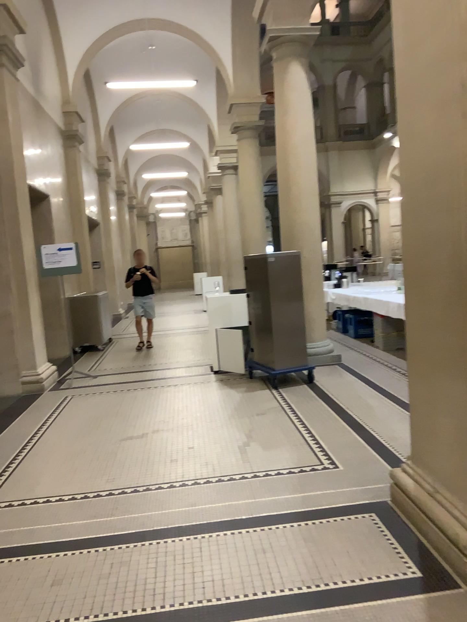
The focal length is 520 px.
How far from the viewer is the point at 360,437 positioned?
399 cm

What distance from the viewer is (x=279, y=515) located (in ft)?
9.47

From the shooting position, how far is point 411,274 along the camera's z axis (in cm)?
268

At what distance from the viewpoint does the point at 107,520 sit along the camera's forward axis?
2988mm

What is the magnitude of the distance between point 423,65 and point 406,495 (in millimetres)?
2133

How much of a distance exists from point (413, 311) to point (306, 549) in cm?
130

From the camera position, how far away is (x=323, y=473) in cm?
338

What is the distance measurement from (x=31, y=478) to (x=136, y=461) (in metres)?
0.73

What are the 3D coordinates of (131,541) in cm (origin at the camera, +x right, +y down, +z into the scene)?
(-54, 123, 273)

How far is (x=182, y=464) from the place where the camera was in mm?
3721

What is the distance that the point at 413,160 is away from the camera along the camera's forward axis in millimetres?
2533

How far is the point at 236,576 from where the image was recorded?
2.36 m

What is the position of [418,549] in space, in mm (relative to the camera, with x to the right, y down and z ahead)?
(877, 1146, 2475)

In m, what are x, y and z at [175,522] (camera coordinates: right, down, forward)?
(-0.33, 1.19, 2.90)

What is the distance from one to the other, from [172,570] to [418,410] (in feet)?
4.75

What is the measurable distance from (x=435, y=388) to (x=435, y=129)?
1195 mm

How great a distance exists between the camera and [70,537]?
9.27ft
